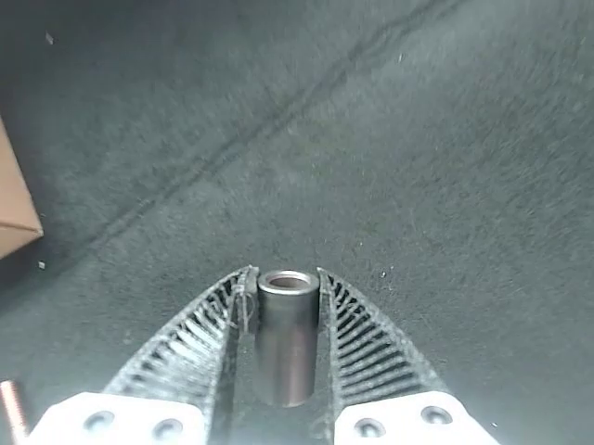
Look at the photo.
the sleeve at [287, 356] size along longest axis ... 4.0 cm.
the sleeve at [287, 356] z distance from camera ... 12.2 cm.
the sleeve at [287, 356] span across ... 1.8 cm.
